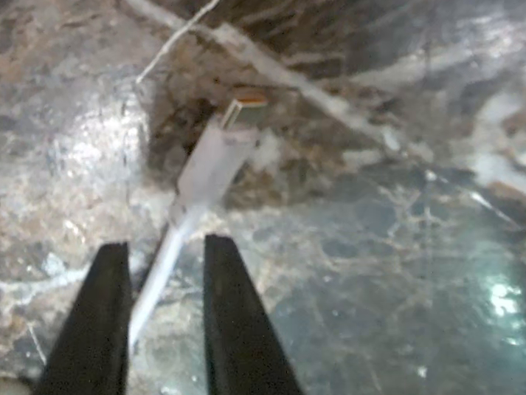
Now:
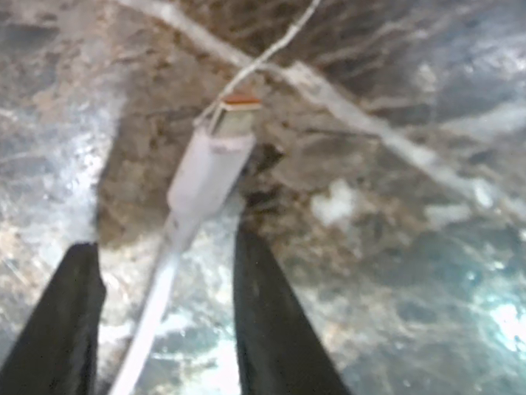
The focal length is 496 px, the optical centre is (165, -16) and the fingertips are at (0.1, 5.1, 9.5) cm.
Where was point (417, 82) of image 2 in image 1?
[329, 39]
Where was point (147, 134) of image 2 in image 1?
[96, 91]
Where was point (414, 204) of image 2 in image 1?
[333, 149]
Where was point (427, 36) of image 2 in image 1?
out of view
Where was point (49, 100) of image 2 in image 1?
[7, 63]
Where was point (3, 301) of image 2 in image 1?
out of view
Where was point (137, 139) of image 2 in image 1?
[87, 97]
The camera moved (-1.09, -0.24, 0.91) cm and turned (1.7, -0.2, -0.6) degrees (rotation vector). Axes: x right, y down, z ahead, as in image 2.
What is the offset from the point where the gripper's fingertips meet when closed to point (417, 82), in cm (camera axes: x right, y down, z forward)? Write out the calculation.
Match in image 1: (329, 39)
Lens distortion: small
Without the rotation = (329, 39) rotated by (-1.7, 0.2, 0.6) degrees = (331, 56)
Parallax in x = 331 - 417 = -86 px
Pixels from centre = 331 - 165 = 166 px
Depth = (focal length * move right - pixels from centre * move ahead) / parallax = (496 * (-1.09) - 166 * 0.91) / (-86) = (-540.64 - 151.06) / (-86) = -691.7 / (-86) = 8.0 cm
Right of the camera = (x - centre x) * depth / focal length = (417 - 165) * 8.0 / 496 = 4.1 cm
Down from the camera = (y - centre y) * depth / focal length = (82 - (-16)) * 8.0 / 496 = 1.6 cm
Offset = (right, down, depth) - fingertips = (4.1, 1.6, 8.0) - (0.1, 5.1, 9.5) = (4.0, -3.5, -1.5) cm
Between the fingers? no
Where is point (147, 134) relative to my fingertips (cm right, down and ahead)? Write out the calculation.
Match in image 1: (96, 91)
Lens distortion: small
Without the rotation = (96, 91) rotated by (-1.7, 0.2, 0.6) degrees = (96, 106)
Parallax in x = 96 - 147 = -51 px
Pixels from centre = 96 - 165 = -69 px
Depth = (focal length * move right - pixels from centre * move ahead) / parallax = (496 * (-1.09) - (-69) * 0.91) / (-51) = (-540.64 - (-62.79)) / (-51) = -477.85 / (-51) = 9.4 cm
Right of the camera: about -0.3 cm
Down from the camera: about 2.6 cm
Offset = (right, down, depth) - fingertips = (-0.3, 2.6, 9.4) - (0.1, 5.1, 9.5) = (-0.4, -2.5, -0.1) cm
Between the fingers? no
